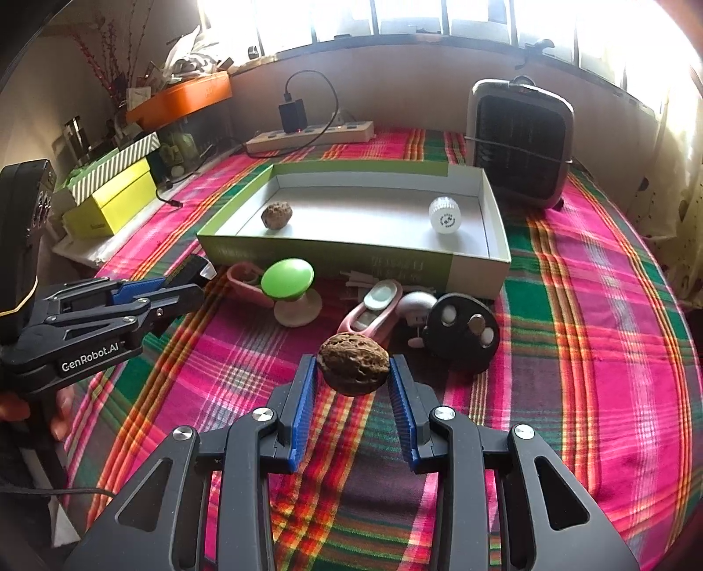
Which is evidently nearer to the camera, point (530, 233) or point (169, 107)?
point (530, 233)

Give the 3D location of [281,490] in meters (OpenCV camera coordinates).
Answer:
(-0.034, 0.097, 0.105)

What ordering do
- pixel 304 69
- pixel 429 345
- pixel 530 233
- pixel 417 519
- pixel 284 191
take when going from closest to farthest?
pixel 417 519 → pixel 429 345 → pixel 530 233 → pixel 284 191 → pixel 304 69

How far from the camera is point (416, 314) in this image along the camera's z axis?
0.146 metres

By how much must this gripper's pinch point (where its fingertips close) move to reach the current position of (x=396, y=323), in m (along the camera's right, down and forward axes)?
(0.028, -0.019, 0.036)

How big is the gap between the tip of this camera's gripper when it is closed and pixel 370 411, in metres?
0.026

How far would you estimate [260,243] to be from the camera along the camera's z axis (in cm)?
18.8

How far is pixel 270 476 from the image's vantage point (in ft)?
0.359

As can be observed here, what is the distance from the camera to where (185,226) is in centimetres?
30.0

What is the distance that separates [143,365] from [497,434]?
0.228 meters

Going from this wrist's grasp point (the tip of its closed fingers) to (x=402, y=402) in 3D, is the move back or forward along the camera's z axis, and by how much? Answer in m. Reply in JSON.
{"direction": "back", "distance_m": 0.046}

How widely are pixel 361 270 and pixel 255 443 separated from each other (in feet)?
0.441

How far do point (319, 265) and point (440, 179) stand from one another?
0.165 m

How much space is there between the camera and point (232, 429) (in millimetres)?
67

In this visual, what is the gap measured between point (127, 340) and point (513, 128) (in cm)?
33.8

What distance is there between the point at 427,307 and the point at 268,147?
1.602ft

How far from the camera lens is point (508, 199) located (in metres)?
0.247

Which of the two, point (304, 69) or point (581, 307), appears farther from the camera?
point (304, 69)

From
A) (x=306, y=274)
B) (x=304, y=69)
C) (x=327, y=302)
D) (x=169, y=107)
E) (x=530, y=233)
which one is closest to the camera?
(x=306, y=274)

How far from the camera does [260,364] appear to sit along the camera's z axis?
6.17 inches

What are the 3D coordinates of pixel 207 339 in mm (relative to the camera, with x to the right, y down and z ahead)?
(-102, 32, 173)

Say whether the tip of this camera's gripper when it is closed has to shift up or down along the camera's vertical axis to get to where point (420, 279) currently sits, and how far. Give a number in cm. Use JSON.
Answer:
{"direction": "up", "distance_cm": 4.6}

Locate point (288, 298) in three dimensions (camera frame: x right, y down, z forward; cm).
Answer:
(-3.5, 0.2, 15.1)

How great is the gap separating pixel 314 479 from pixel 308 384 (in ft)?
0.190

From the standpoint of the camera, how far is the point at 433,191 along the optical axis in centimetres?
26.5

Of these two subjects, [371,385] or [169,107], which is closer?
[371,385]

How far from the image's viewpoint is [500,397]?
0.124 m
